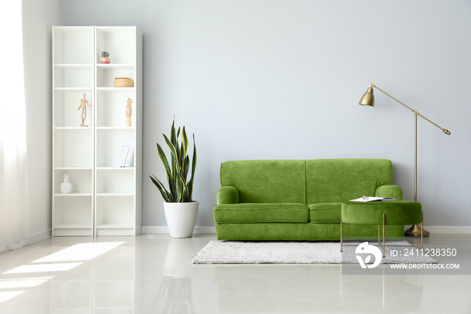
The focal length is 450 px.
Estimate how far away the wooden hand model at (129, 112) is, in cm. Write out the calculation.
Edge pixels: (129, 98), (128, 127)
Real size: about 32.5 cm
Size in the image = sqrt((129 - 128)^2 + (127 - 98)^2) = 29 px
Distance = focal length * real size / size in the image = 450 * 32.5 / 29 = 504.3 cm
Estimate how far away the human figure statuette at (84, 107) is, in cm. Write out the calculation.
Edge pixels: (86, 95), (80, 125)
Real size: about 34.1 cm
Size in the image = sqrt((86 - 80)^2 + (125 - 95)^2) = 31 px
Distance = focal length * real size / size in the image = 450 * 34.1 / 31 = 495.0 cm
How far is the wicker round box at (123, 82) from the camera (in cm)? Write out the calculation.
Edge pixels: (113, 82), (134, 82)
Real size: about 22.8 cm
Size in the image = 134 - 113 = 21 px
Distance = focal length * real size / size in the image = 450 * 22.8 / 21 = 488.6 cm
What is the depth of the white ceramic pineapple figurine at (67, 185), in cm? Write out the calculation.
Edge pixels: (66, 174), (66, 193)
Real size: about 21.9 cm
Size in the image = 193 - 174 = 19 px
Distance = focal length * real size / size in the image = 450 * 21.9 / 19 = 518.7 cm
